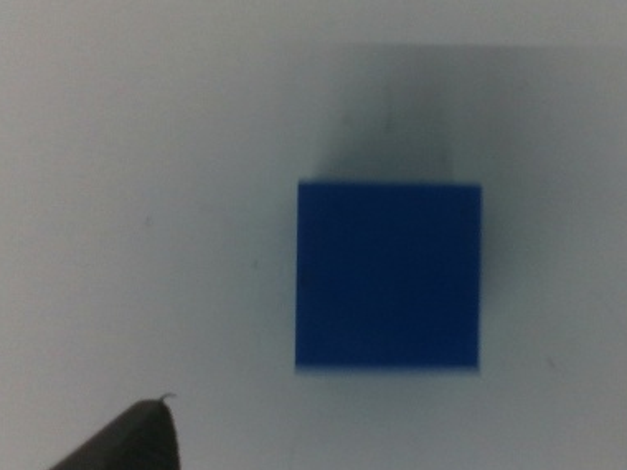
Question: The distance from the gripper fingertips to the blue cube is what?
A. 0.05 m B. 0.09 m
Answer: B.

